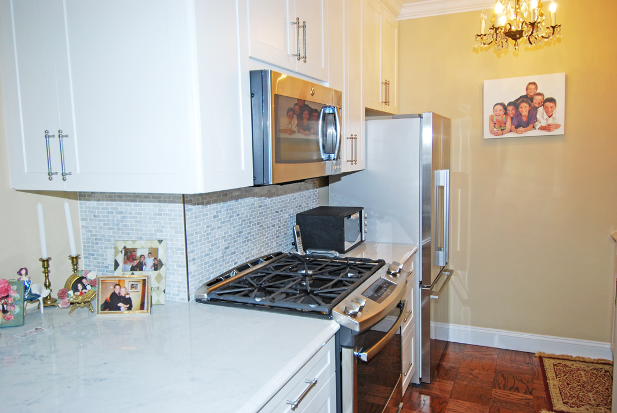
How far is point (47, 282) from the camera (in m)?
1.823
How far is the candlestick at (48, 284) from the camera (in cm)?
185.9
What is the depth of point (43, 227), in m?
1.827
